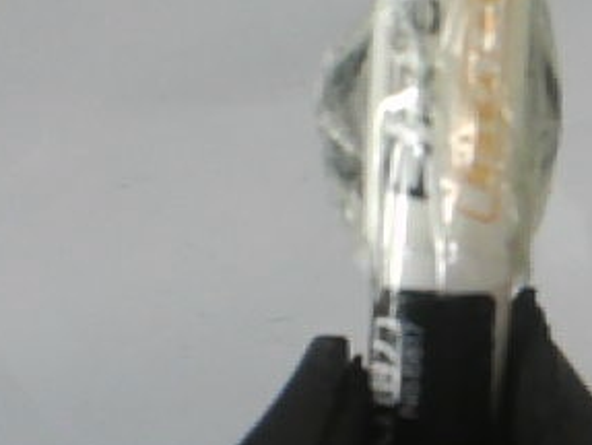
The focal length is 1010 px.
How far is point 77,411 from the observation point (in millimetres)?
354

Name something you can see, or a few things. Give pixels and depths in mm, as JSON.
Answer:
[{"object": "marker", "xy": [446, 165], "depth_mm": 108}]

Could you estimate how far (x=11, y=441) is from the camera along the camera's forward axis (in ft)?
1.19

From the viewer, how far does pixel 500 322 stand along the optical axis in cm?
10.9

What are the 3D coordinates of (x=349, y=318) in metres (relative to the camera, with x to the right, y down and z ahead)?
(0.017, 0.031, 0.326)

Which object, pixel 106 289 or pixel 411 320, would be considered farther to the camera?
pixel 106 289

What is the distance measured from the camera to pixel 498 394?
0.11 metres

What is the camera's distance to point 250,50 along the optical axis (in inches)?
10.73

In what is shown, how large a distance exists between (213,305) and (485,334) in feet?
0.73

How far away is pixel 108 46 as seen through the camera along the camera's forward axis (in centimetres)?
27.4

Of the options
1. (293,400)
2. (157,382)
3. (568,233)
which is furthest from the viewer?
(157,382)

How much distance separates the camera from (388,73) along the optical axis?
113 mm

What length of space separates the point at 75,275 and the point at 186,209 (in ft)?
0.14

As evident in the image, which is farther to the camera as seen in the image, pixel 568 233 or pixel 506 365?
pixel 568 233

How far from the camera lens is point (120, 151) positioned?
29.3cm

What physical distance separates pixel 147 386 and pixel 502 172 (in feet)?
0.84

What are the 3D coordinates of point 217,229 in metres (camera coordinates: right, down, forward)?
(-0.023, 0.002, 0.307)

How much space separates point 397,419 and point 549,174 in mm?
35
